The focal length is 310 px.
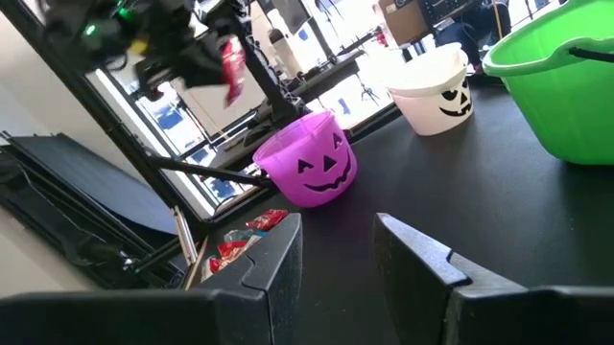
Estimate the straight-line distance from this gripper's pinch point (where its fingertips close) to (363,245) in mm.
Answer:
314

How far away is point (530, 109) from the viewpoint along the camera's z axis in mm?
293

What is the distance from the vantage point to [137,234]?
2.758 m

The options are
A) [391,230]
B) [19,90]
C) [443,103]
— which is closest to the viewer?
[391,230]

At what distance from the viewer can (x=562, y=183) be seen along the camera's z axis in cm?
31.1

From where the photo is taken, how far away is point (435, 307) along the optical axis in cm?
6.4

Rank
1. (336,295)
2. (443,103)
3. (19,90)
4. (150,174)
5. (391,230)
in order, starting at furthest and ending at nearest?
(19,90) → (150,174) → (443,103) → (336,295) → (391,230)

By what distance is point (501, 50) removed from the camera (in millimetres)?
353

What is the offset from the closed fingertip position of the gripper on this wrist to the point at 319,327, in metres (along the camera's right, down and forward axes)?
(0.000, 0.147, 0.221)

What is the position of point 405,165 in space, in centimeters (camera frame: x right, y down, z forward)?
(16.2, -1.2, 52.9)

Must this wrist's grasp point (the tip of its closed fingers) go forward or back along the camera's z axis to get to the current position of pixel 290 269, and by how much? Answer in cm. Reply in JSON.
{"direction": "back", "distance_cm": 3.0}

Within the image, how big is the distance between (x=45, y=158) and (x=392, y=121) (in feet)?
9.773

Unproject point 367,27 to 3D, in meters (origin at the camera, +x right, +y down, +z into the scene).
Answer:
(0.592, -1.486, 3.171)

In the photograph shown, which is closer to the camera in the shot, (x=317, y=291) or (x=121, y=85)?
(x=317, y=291)

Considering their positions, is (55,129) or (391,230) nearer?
(391,230)

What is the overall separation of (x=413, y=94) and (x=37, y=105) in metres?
3.808

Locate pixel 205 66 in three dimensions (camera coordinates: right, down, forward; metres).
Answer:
(-0.146, -0.149, 0.435)

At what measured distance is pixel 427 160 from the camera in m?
0.501

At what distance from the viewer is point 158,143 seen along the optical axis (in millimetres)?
3511

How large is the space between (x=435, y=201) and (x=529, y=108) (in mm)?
154

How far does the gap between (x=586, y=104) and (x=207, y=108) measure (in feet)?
10.754

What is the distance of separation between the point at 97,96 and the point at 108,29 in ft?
1.154

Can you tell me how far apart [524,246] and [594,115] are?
12.2 cm

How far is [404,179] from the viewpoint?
49.1cm

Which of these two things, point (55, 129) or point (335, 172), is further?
point (55, 129)

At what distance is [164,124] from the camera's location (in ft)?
11.394

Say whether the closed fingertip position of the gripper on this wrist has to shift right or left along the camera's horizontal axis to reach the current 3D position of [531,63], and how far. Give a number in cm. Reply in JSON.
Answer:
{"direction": "right", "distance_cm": 16.4}
